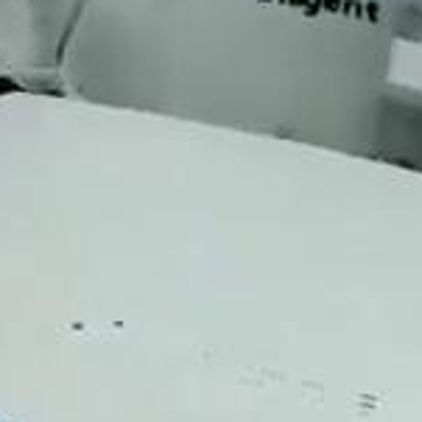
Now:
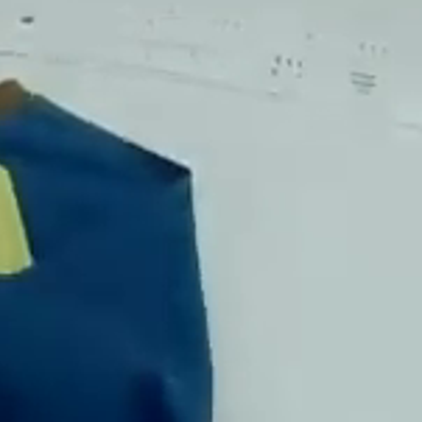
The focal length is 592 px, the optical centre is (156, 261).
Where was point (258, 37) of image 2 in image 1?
[295, 352]
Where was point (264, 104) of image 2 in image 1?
out of view
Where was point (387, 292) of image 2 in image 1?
out of view
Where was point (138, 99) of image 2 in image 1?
[204, 414]
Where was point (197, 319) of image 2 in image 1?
out of view
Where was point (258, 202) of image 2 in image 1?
out of view
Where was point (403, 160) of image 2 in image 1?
out of view
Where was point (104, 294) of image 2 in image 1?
out of view
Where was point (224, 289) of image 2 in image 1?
out of view
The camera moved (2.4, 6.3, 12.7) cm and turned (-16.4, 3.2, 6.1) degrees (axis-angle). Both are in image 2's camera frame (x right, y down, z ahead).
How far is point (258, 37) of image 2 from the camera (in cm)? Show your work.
Same point in image 1: (295, 352)
Lens distortion: too large to triangulate
Depth ≈ 33.0 cm
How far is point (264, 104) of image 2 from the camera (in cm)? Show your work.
Same point in image 1: out of view, so can't triangulate
Depth ≈ 27.4 cm
